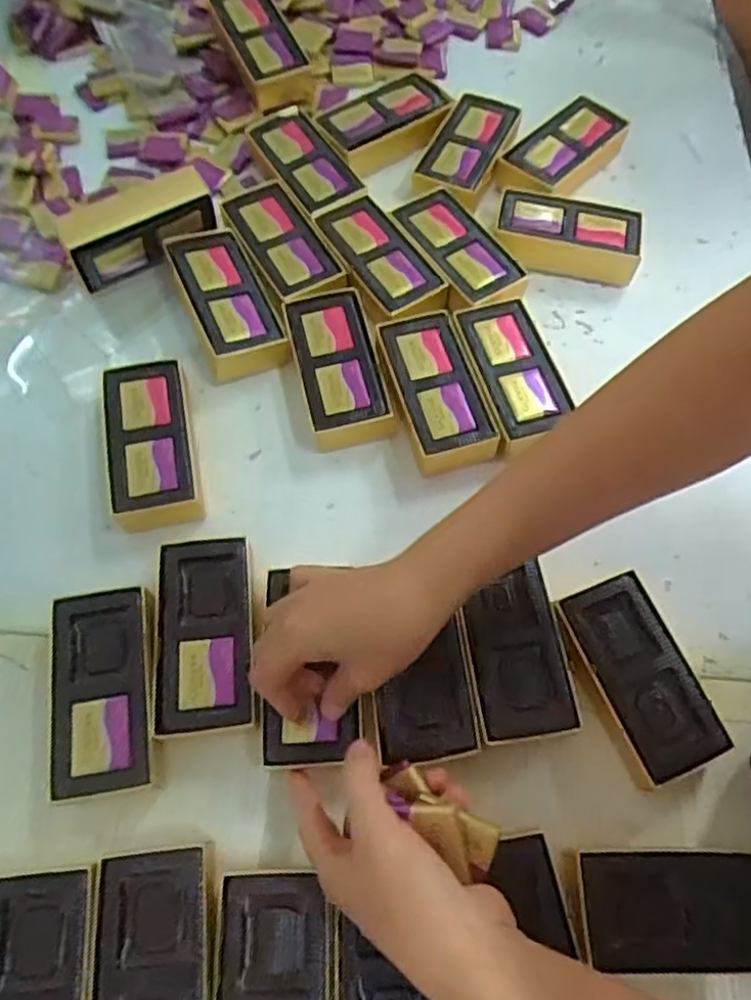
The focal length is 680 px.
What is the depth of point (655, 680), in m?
0.390
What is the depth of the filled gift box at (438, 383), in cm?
48.7
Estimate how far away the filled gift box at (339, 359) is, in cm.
49.3
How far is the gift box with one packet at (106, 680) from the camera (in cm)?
39.8
